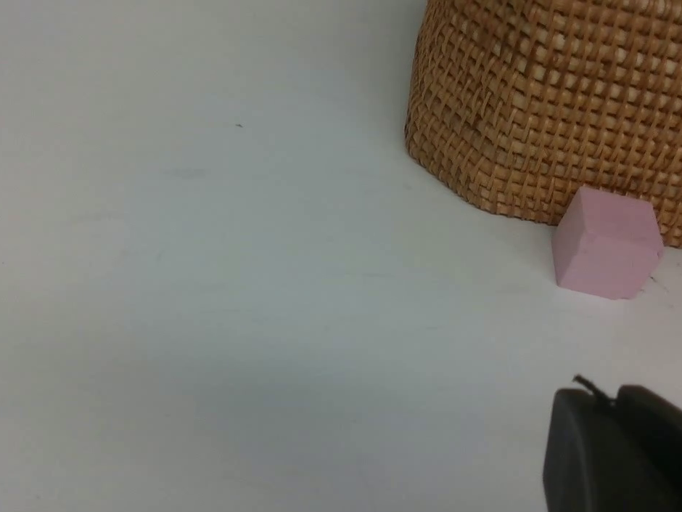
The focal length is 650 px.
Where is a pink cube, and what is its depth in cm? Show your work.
Position in the image: (607, 244)
Endpoints: (555, 232), (660, 258)
Apparent size = sqrt((660 - 555)^2 + (258 - 232)^2) = 108 px
Real size ≈ 4.9 cm
Distance from the camera = focal length * real size / apparent size = 650 * 4.9 / 108 = 29.5 cm
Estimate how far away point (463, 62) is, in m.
0.311
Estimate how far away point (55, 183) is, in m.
0.301
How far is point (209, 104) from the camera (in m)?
0.370
